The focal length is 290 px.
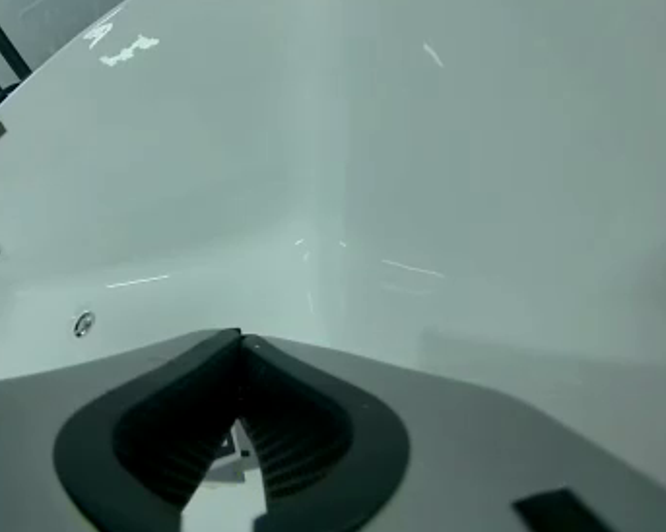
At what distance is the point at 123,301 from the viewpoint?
52.6cm

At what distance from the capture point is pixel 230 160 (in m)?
0.40

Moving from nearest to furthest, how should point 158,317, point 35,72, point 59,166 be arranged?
point 35,72 < point 59,166 < point 158,317

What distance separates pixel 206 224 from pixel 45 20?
91.2cm

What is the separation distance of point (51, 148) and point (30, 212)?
0.659ft

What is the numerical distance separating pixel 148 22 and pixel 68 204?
1.276 feet

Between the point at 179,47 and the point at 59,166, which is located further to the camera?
the point at 59,166

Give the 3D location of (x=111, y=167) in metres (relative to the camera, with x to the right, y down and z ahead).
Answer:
(-0.363, -0.150, 0.374)

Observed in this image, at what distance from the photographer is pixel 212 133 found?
14.40 inches

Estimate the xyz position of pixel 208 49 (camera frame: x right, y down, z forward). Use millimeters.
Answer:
(-147, -273, 281)

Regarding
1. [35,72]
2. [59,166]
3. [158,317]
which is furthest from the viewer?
[158,317]

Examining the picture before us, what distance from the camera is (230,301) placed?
1.656 ft

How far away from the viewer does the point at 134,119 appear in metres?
0.33

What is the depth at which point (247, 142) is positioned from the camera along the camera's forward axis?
1.267 feet

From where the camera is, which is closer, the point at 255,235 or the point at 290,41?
the point at 290,41

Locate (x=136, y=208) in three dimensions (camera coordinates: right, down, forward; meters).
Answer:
(-0.346, -0.090, 0.438)

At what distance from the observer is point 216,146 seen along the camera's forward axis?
1.253 feet

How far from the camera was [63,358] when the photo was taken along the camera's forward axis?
482 millimetres

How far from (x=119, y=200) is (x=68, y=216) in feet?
0.47

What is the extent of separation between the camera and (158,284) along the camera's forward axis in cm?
53.3

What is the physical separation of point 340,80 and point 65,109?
0.43m

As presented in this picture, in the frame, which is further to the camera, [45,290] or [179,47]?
[45,290]

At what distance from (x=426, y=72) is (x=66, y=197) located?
63.5 centimetres
